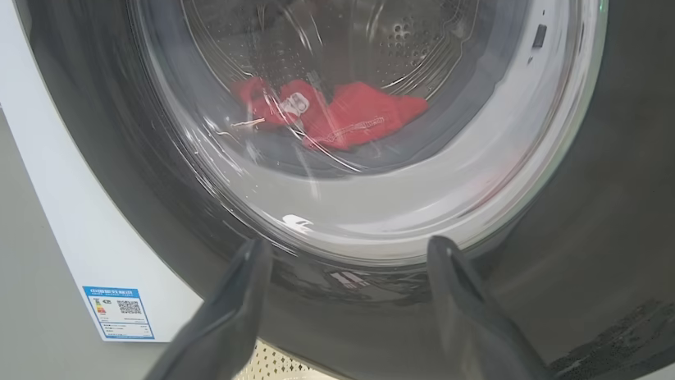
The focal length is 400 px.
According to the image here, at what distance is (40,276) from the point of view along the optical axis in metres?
0.594

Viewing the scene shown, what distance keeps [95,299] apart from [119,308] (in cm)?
2.9

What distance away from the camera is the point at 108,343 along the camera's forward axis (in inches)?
21.00

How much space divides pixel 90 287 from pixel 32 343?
14.1cm

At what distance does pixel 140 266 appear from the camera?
46.0cm

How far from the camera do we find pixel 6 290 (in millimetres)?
566

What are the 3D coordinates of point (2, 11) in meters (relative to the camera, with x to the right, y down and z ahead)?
(-0.254, -0.135, 0.307)

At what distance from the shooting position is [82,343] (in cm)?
52.4

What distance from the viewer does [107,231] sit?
0.432 m

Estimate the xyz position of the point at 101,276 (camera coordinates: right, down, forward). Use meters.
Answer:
(-0.275, 0.101, 0.465)

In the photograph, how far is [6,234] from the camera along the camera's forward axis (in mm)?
645

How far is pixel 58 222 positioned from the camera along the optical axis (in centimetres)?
42.0
